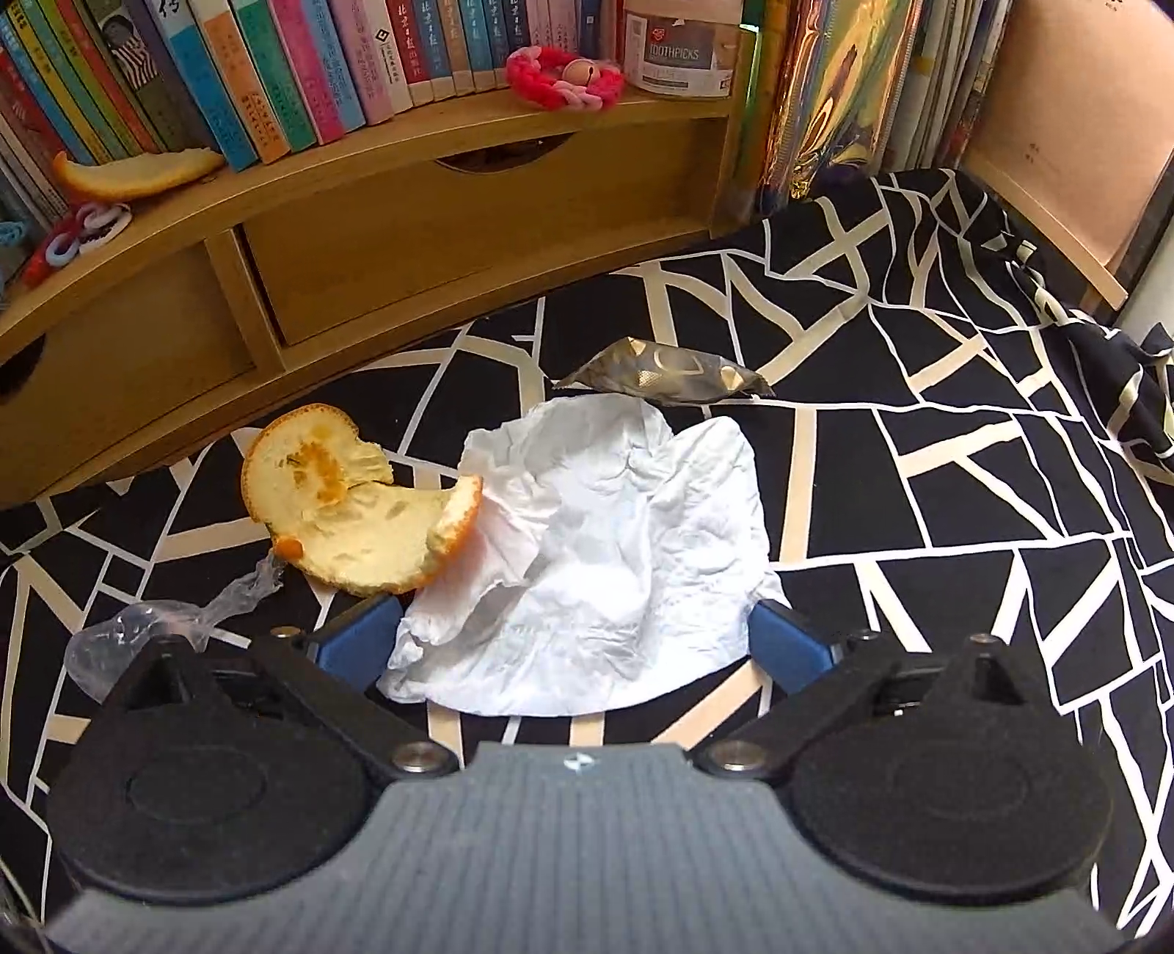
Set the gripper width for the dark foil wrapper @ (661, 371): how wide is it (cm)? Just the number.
2.1
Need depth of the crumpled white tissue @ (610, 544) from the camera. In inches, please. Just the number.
5.6
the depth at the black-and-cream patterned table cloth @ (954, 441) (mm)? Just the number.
197
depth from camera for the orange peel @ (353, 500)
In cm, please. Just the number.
15.8
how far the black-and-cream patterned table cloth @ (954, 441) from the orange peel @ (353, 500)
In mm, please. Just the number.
237
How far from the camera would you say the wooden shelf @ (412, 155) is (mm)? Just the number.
170
